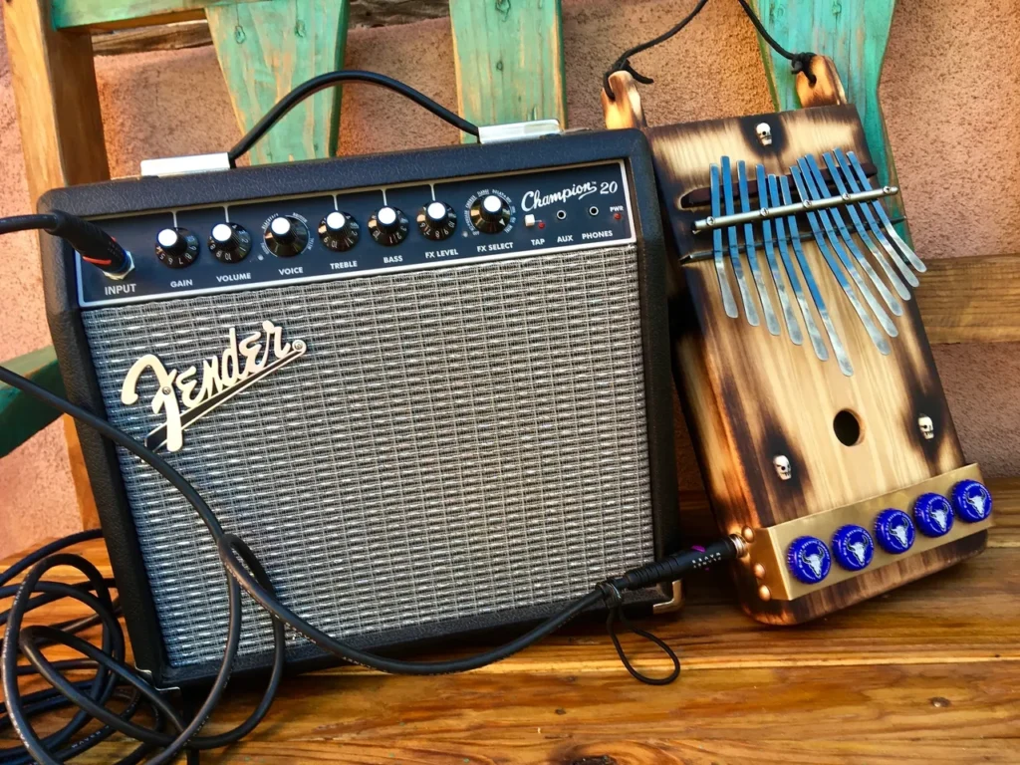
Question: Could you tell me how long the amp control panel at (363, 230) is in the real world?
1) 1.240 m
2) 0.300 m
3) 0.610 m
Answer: 2

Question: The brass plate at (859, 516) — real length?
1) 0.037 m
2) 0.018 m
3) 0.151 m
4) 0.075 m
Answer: 3

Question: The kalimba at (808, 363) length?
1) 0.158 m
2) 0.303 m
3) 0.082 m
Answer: 2

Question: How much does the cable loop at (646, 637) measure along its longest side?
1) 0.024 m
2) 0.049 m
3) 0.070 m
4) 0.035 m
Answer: 3

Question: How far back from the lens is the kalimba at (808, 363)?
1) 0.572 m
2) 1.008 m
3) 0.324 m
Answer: 1

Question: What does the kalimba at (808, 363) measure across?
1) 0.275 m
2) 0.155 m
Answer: 2

